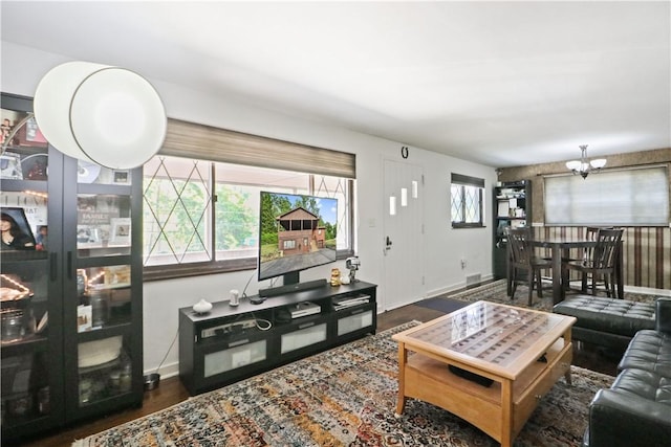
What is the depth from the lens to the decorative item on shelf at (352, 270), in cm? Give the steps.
Opposite edges: (349, 256), (355, 280)
Physical size across the line of sight ~ 27.1 cm
Size in the image = sqrt((355 - 349)**2 + (280 - 256)**2) = 25 px
Focal length ~ 310 px
Depth = focal length * physical size / size in the image = 310 * 27.1 / 25 = 336.0 cm
